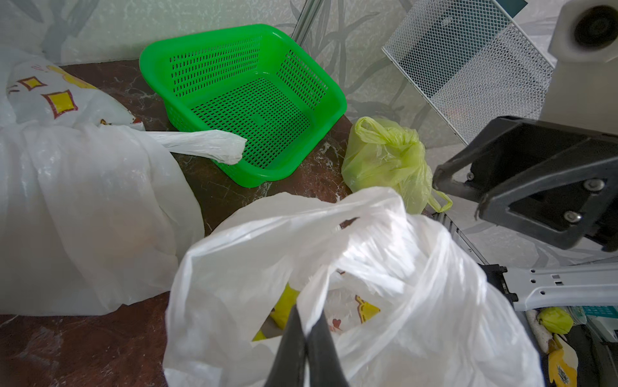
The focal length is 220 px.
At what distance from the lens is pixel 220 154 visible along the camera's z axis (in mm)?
270

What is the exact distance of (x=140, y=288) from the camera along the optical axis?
0.227 metres

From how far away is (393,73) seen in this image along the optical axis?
637 millimetres

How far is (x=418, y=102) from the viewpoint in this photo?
2.076 ft

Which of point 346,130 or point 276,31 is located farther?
point 346,130

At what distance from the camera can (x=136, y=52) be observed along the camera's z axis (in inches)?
16.54

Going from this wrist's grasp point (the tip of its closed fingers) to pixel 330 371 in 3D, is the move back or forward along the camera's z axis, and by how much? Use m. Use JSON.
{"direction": "back", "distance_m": 0.035}

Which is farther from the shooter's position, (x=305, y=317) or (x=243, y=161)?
(x=243, y=161)

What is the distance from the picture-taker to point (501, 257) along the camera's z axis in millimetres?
691

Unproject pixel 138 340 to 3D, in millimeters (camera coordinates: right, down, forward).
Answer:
(-188, 154, 240)

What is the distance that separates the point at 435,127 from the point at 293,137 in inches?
17.01

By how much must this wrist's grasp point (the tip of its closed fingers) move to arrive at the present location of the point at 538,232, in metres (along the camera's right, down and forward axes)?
(0.146, -0.027, 0.041)

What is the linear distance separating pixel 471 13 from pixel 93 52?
2.364 ft

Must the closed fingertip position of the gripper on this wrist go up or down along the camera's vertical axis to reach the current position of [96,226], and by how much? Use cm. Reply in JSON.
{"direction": "up", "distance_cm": 2.2}

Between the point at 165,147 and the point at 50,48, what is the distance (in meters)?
0.307

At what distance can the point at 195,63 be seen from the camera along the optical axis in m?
0.383

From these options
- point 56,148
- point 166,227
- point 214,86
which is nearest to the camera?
point 56,148

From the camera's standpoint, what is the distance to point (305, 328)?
0.075 meters

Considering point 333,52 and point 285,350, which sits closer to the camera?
point 285,350

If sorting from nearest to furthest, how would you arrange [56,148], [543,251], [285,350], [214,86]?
[285,350]
[56,148]
[214,86]
[543,251]

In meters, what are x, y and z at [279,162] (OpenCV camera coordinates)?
(-0.059, -0.060, 0.462)

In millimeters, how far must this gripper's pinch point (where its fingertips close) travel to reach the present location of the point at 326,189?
410

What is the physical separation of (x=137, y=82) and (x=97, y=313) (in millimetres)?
352

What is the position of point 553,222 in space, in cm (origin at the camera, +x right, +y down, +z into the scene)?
(16.1, 1.8, 14.1)

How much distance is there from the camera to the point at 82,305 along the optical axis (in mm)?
206

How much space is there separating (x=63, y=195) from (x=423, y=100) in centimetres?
74.3

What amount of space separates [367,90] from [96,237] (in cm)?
72.2
